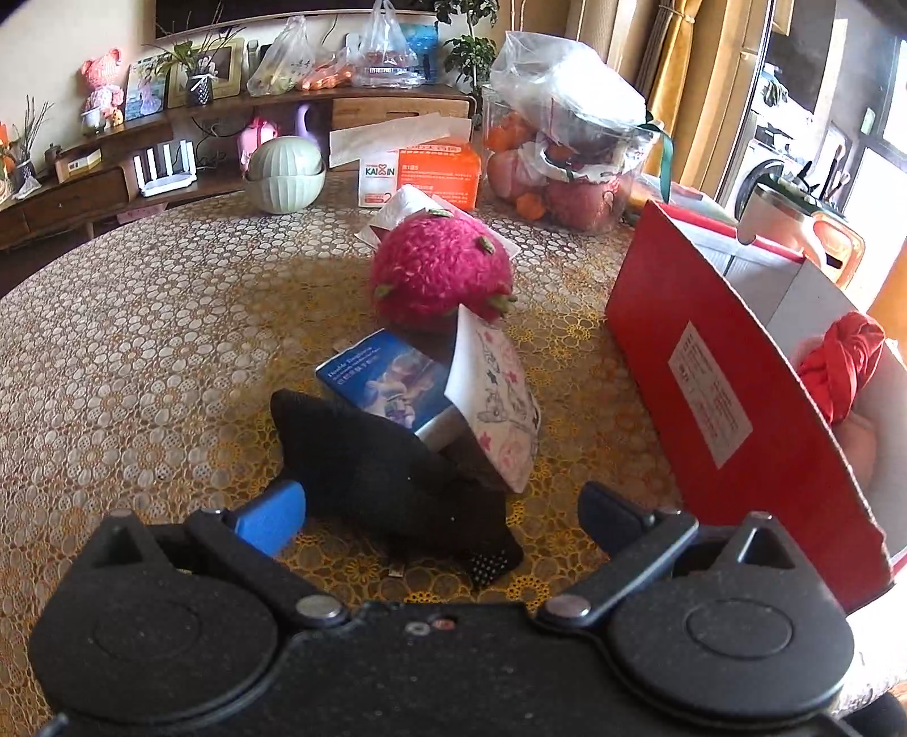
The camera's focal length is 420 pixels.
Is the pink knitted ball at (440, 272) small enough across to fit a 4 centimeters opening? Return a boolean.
false
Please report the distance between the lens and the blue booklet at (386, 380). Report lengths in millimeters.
about 213 millimeters
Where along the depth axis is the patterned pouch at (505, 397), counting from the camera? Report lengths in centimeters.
about 22.4 centimeters
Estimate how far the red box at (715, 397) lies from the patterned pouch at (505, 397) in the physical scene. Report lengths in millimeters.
about 116 millimeters
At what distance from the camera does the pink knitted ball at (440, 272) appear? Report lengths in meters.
about 0.244 meters
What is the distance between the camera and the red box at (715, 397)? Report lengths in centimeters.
about 19.2 centimeters
